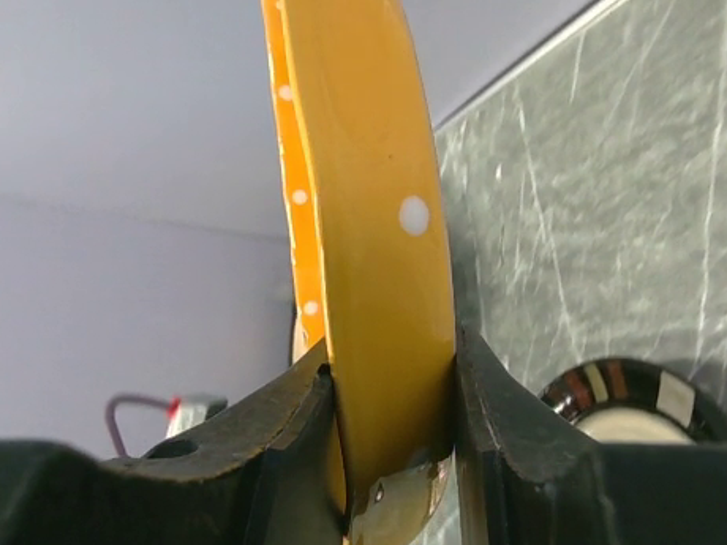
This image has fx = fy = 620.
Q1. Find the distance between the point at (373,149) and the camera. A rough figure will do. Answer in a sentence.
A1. By my estimate, the point at (373,149) is 11 centimetres from the camera.

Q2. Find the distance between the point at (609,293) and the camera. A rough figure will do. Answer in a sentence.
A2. By my estimate, the point at (609,293) is 46 centimetres from the camera.

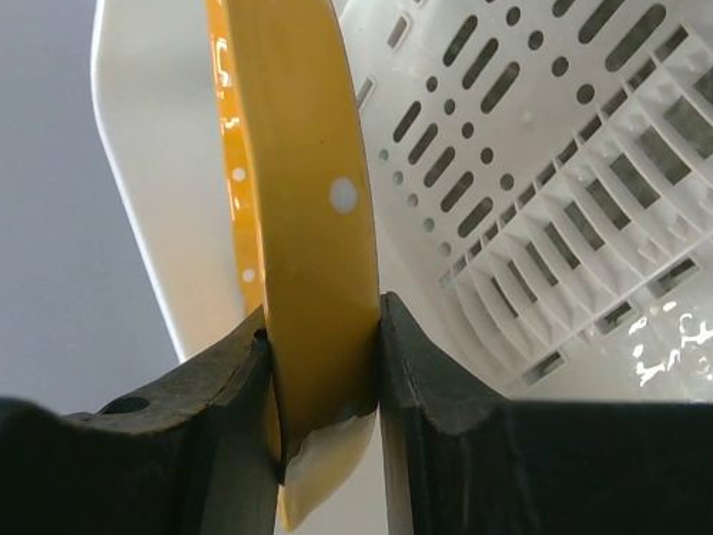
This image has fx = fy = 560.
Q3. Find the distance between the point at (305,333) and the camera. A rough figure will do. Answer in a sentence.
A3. By my estimate, the point at (305,333) is 11 centimetres from the camera.

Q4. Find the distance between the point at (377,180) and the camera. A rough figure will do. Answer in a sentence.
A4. By my estimate, the point at (377,180) is 35 centimetres from the camera.

